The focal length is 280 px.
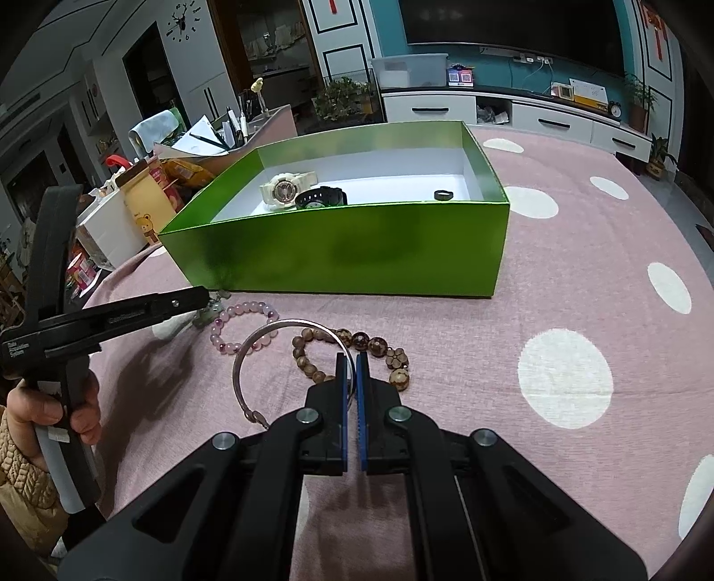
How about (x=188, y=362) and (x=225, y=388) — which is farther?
(x=188, y=362)

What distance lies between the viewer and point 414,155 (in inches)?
11.76

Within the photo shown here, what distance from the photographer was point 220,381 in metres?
0.17

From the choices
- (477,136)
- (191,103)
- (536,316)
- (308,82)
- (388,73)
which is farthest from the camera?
(308,82)

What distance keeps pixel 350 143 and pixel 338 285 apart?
0.677ft

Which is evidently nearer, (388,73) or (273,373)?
(273,373)

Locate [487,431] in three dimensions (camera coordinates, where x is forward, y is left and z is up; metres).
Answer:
(0.067, -0.040, -0.042)

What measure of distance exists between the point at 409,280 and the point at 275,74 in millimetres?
3544

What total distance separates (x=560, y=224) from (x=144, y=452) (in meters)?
0.42

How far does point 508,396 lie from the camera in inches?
5.01

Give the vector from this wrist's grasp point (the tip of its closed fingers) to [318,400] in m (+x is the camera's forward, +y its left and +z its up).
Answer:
(-0.038, 0.013, -0.002)

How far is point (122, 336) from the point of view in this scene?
0.23 metres

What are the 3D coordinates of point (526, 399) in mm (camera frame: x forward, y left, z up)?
(122, -97, -61)

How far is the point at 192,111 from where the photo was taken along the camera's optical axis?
2134 mm

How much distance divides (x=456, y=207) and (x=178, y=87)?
339.3cm

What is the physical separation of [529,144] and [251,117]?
0.56m

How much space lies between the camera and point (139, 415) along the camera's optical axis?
0.16 m

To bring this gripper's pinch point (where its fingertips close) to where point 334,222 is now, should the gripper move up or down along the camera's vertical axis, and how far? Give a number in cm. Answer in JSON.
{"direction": "up", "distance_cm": 7.6}

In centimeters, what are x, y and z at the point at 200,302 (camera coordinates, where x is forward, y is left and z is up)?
(20.2, 12.6, -1.0)

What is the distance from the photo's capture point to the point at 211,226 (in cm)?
17.8

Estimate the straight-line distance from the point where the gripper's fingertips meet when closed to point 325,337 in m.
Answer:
0.05

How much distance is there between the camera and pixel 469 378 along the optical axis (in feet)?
0.46

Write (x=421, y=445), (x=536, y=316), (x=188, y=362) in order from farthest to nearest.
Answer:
(x=188, y=362) > (x=536, y=316) > (x=421, y=445)

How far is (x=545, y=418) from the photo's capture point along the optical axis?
0.11 meters

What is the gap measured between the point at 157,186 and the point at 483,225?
0.45 metres

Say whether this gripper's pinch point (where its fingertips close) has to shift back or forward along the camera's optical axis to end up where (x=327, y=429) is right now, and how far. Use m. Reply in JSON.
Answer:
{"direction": "back", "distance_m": 0.052}

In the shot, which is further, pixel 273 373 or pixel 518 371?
pixel 273 373
